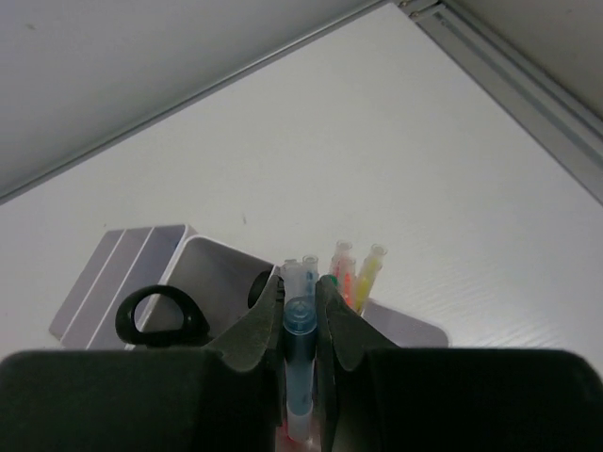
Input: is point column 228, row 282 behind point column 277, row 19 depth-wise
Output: no
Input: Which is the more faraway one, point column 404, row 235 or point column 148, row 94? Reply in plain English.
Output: The farther one is point column 148, row 94.
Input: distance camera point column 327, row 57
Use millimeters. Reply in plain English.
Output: 457 millimeters, roughly.
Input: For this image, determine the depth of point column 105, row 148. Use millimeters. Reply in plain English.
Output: Looks like 526 millimeters.
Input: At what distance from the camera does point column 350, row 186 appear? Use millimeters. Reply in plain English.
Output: That's 355 millimeters.
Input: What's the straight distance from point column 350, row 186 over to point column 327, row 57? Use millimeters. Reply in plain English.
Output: 200 millimeters
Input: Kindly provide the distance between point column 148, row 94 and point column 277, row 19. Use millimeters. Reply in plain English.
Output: The distance is about 213 millimeters.
